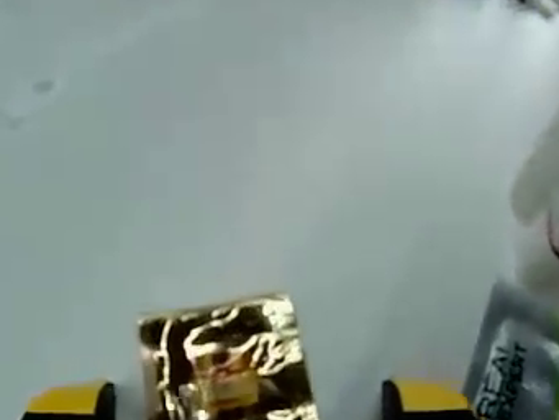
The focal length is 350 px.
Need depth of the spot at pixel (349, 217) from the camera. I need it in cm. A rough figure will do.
17 cm.
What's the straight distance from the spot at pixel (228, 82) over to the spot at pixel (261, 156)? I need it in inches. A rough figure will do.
3 in.
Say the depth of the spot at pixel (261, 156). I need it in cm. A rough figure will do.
19 cm.
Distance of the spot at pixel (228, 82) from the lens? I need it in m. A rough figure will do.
0.23 m.
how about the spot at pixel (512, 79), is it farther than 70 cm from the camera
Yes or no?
No.
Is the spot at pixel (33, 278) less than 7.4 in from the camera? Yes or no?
Yes.
